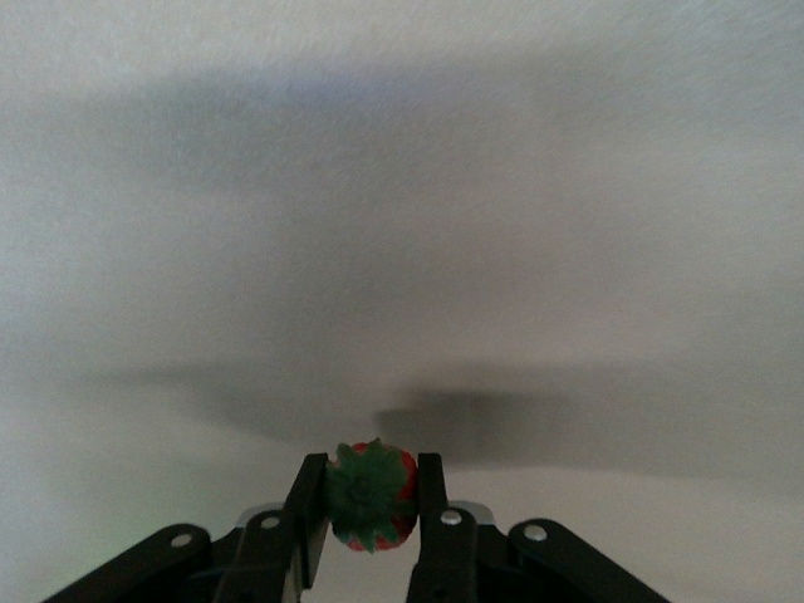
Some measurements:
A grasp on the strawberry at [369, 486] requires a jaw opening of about 0.025 metres.
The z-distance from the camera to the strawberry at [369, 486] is 0.135 metres.
